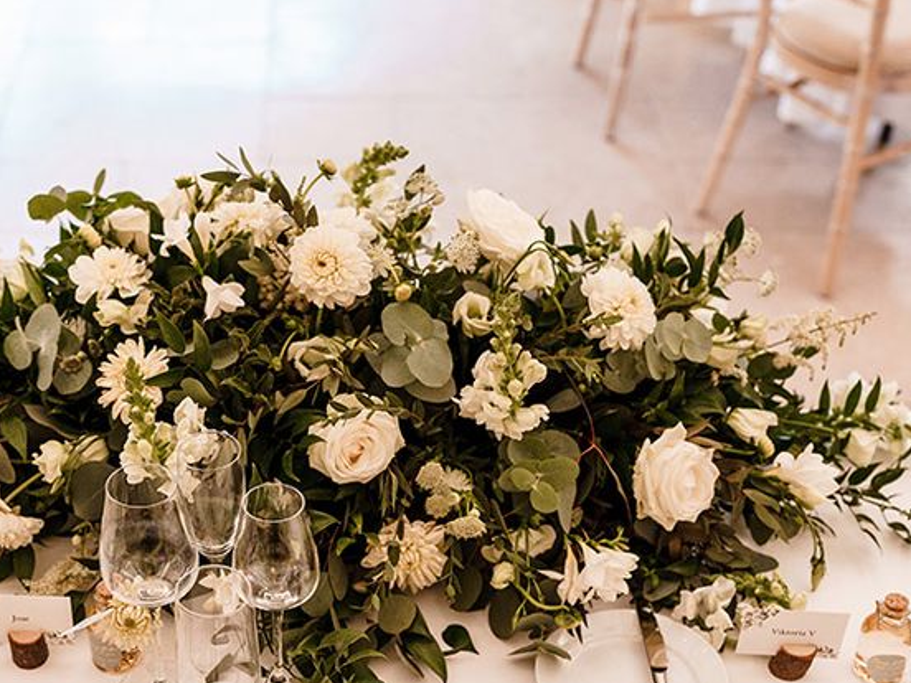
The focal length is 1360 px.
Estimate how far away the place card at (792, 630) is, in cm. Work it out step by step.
Edges: (738, 630), (844, 637)
True size ≈ 11.6 cm
Apparent size = √((844 − 738)² + (637 − 630)²) = 106 px
Depth = focal length × true size / apparent size = 1360 × 11.6 / 106 = 148.8 cm
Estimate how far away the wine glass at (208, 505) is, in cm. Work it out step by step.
Edges: (226, 432), (201, 556)
True size ≈ 12.6 cm
Apparent size = √((226 − 201)² + (556 − 432)²) = 126 px
Depth = focal length × true size / apparent size = 1360 × 12.6 / 126 = 136.0 cm
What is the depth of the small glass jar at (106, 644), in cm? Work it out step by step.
Edges: (87, 600), (136, 663)
True size ≈ 8.6 cm
Apparent size = √((136 − 87)² + (663 − 600)²) = 80 px
Depth = focal length × true size / apparent size = 1360 × 8.6 / 80 = 146.2 cm
